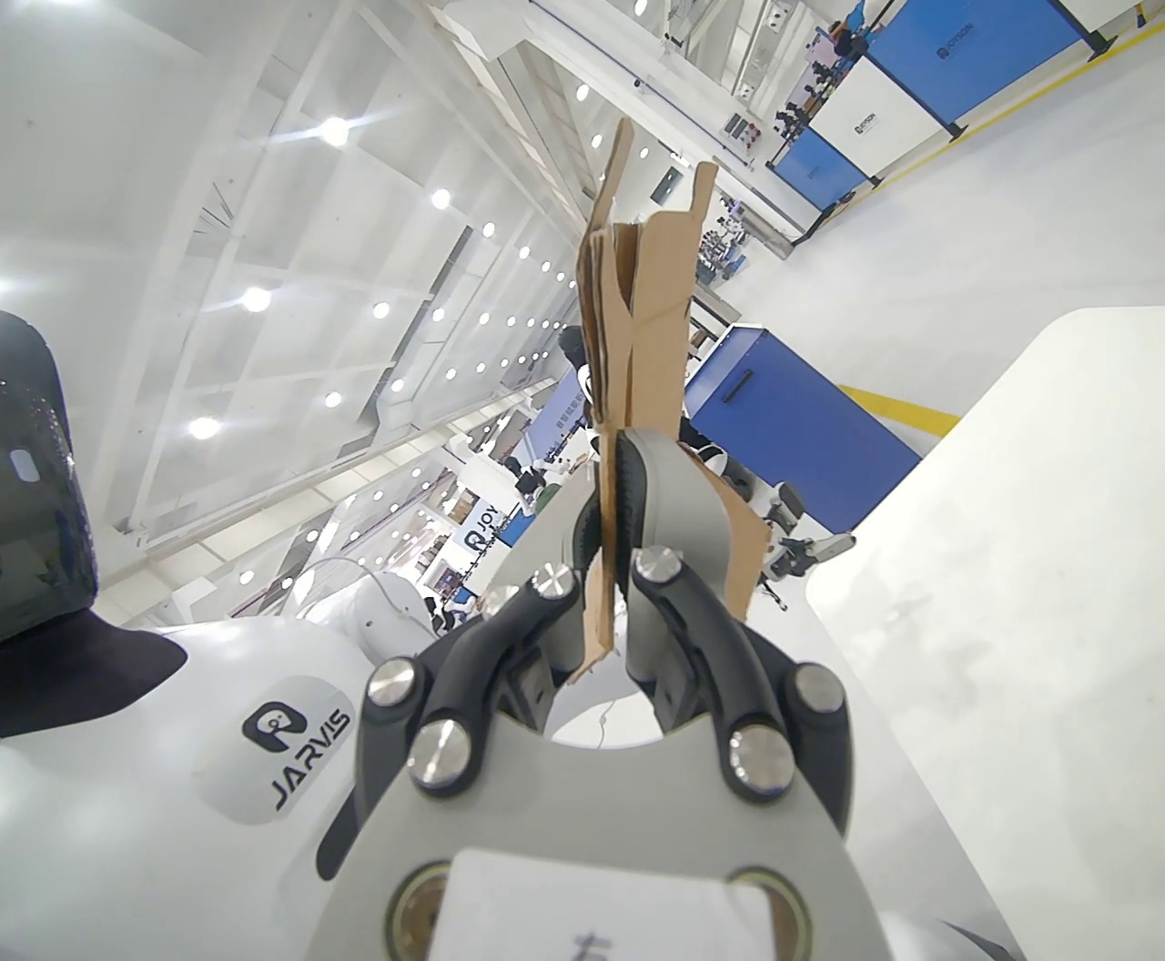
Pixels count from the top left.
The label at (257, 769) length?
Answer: 3.5 inches
